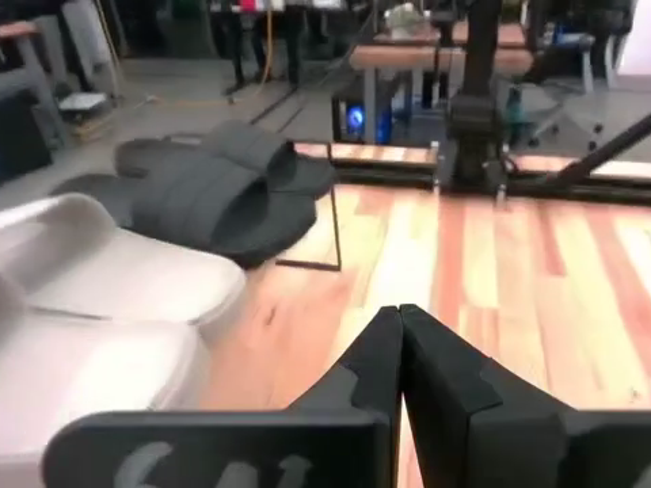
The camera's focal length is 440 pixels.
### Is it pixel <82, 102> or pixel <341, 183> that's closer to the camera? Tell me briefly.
I'd say pixel <341, 183>.

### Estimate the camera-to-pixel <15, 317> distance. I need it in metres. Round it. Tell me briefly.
Around 0.26 meters.

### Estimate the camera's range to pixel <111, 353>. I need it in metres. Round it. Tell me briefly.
0.24 meters from the camera.

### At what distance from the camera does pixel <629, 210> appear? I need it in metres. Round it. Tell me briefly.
About 0.67 meters.

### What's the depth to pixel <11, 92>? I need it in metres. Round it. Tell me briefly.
2.98 meters, roughly.

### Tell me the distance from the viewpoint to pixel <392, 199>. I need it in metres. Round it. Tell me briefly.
Pixel <392, 199> sits about 0.75 meters away.

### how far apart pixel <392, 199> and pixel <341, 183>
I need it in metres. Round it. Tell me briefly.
Somewhere around 0.11 meters.

